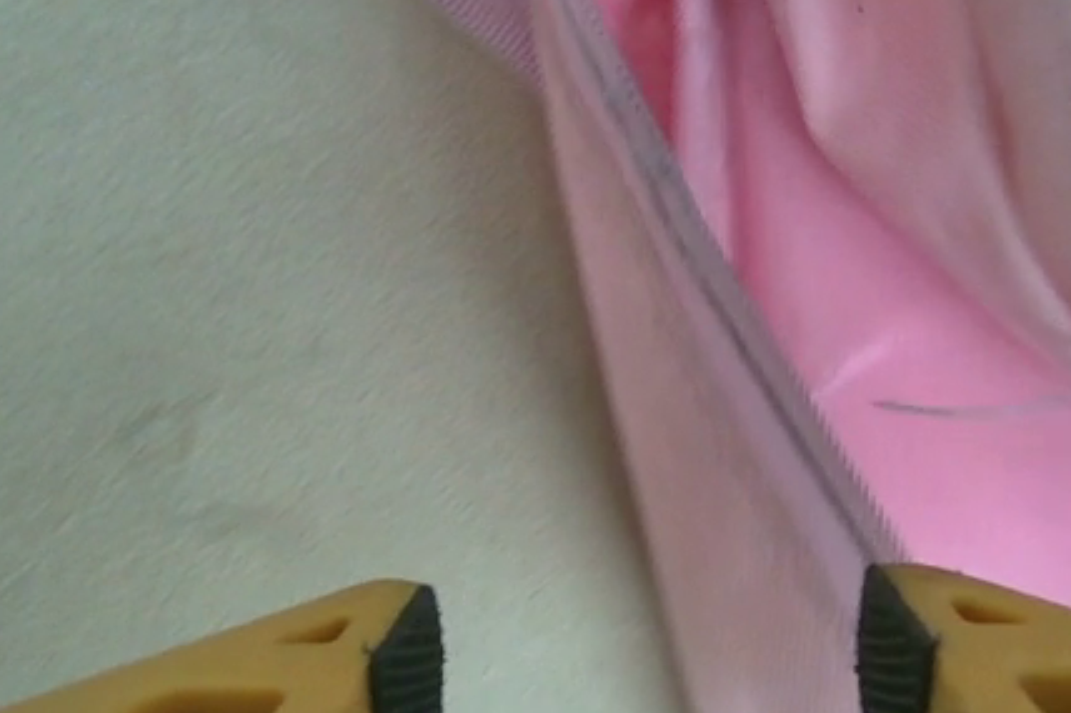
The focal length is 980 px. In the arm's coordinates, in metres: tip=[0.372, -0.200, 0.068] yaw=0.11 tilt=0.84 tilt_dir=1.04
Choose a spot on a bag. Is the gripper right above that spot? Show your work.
Bag: pixel (984, 51)
Where the gripper would land: (444, 562)
Gap right in the picture ≈ 0.042 m
Gap up in the picture ≈ 0.063 m
Picture right, in the arm's axes = (cos(yaw), sin(yaw)) = (cos(0.11), sin(0.11)) = (0.994, 0.110)
Picture up, in the arm's axes = (-sin(yaw), cos(yaw)) = (-0.110, 0.994)
Move = gap right · picture right + gap up · picture up = 0.042 · (0.994, 0.110) + 0.063 · (-0.110, 0.994) = (0.035, 0.067) m
New position = tip + move = (0.372, -0.200) + (0.035, 0.067) = (0.407, -0.133) m
Length of the move = √(0.035² + 0.067²) = 0.076 m
Lined up (within 0.02 m)? 0.076 ≥ 0.02, so no
